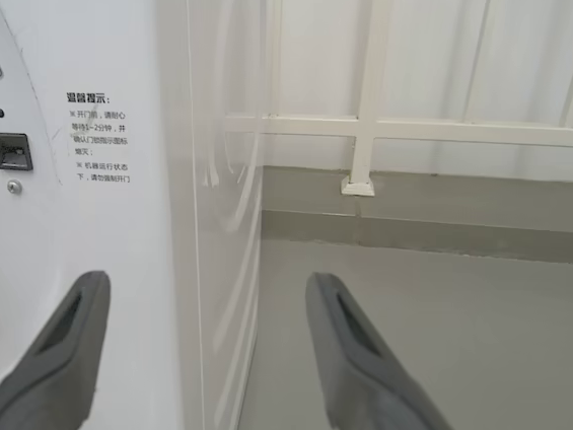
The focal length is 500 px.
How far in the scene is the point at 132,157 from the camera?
234 mm

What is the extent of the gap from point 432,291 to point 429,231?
0.496 ft

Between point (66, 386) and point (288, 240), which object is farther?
point (288, 240)

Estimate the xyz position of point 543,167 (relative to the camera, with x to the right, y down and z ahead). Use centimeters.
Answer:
(58.0, -10.9, 125.1)

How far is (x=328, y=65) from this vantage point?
3.521 feet

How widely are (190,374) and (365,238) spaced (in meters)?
0.81

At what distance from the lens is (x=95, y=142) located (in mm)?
231

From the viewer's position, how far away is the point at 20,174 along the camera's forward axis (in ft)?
0.86

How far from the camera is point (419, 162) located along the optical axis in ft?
4.11

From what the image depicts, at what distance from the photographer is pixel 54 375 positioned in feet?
0.23

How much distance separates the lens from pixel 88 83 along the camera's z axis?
0.22 m

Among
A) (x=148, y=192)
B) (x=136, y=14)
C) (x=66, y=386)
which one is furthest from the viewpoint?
(x=148, y=192)

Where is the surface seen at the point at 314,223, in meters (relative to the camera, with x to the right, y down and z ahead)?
(0.057, 0.019, 1.080)

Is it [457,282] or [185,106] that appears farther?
[457,282]

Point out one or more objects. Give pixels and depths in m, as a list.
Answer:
- white railing (375, 23): 0.976 m

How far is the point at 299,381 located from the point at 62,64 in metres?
0.62

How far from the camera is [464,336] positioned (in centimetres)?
86.6

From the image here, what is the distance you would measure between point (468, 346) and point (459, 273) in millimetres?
213
